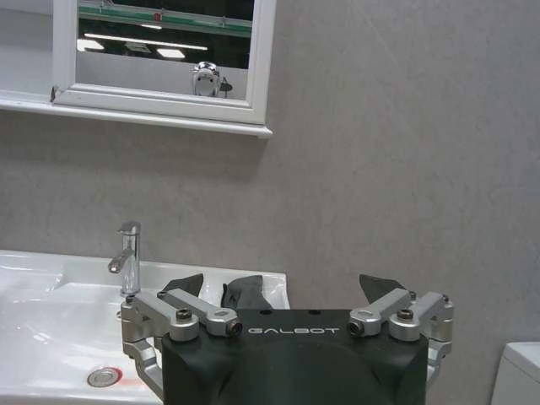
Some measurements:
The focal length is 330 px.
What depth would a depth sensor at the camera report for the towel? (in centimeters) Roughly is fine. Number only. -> 78
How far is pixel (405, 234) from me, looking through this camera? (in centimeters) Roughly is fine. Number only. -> 90
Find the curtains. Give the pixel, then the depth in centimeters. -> Not visible
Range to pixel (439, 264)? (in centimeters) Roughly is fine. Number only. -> 92
